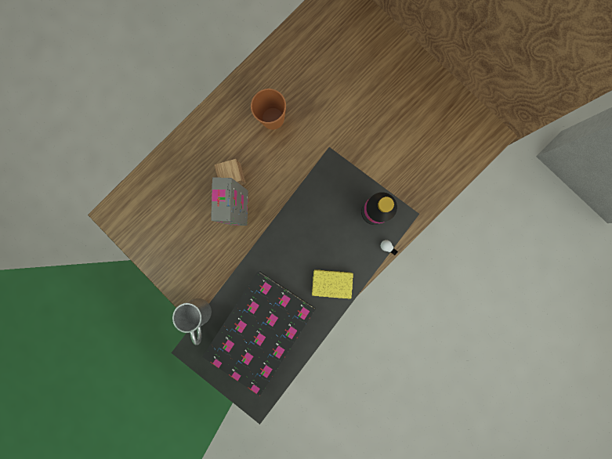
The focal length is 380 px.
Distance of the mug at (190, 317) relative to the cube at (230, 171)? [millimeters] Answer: 370
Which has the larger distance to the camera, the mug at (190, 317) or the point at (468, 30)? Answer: mug at (190, 317)
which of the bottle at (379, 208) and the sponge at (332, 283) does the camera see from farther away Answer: sponge
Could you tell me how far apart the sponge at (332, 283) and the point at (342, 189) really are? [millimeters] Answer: 232
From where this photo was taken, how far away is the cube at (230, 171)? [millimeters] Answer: 890
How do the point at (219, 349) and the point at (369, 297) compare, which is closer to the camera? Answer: point at (219, 349)
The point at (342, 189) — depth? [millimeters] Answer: 931
